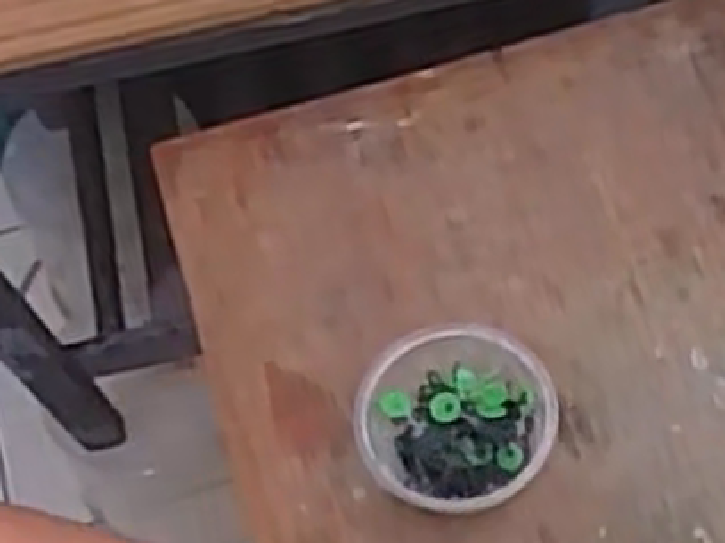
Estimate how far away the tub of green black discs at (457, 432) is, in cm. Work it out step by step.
Edges: (353, 420), (560, 420)
Physical size ≈ 11.0 cm
Size in pixels = 560 - 353 = 207 px
Focal length ≈ 1400 px
Depth = focal length × physical size / size in pixels = 1400 × 11.0 / 207 = 74.4 cm
